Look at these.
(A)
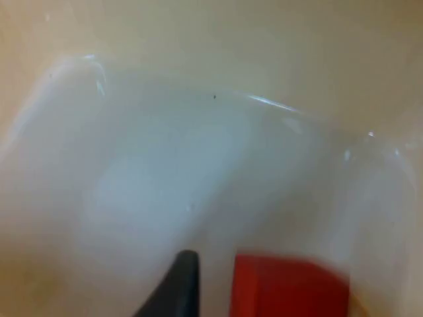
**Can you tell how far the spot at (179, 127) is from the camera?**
32.2 cm.

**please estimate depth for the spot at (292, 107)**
32.9 cm.

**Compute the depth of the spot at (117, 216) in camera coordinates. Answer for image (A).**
28.5 cm.

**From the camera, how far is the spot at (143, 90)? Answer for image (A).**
33.5 cm.

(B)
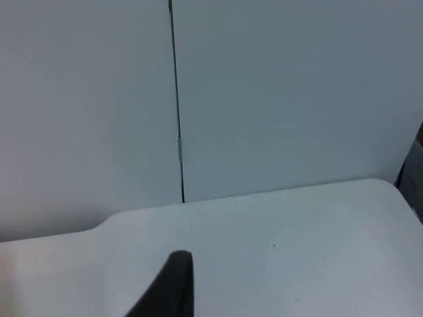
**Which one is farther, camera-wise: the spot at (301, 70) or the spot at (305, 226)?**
The spot at (305, 226).

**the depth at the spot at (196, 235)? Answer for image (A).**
28.1 cm.

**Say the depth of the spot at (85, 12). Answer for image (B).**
45.1 cm.

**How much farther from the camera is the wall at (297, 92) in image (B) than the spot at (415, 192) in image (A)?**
28.8 cm.

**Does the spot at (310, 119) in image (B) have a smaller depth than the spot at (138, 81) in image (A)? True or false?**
False.

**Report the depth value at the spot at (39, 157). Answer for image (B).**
58.4 cm.

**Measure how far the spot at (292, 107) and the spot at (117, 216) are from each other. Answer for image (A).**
16.3 cm.

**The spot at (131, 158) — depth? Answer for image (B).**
62.0 cm.

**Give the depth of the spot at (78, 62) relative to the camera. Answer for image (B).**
49.3 cm.

